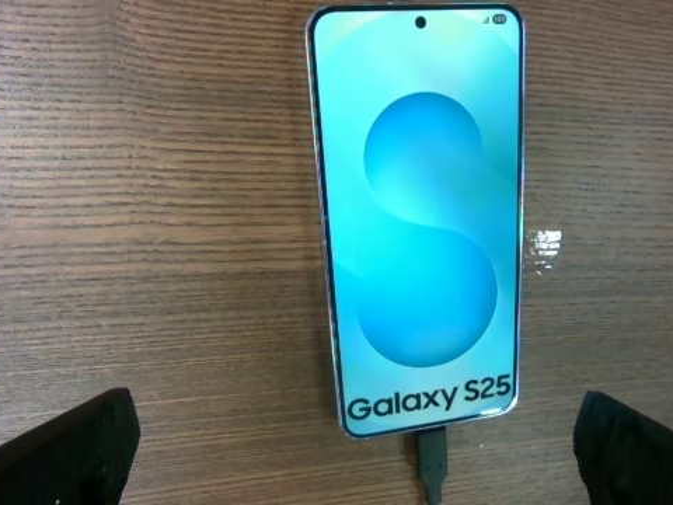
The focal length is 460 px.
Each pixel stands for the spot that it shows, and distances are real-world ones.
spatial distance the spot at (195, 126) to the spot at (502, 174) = 101 mm
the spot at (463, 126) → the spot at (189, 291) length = 105 mm
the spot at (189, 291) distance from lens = 153 mm
